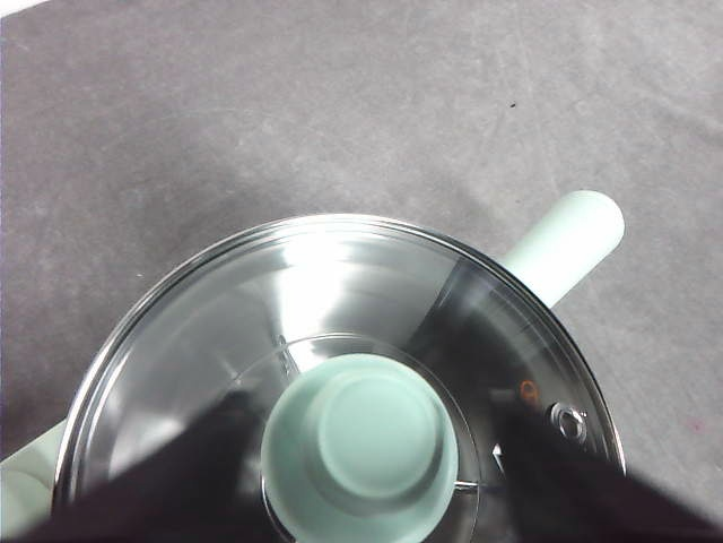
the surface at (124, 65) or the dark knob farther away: no dark knob visible
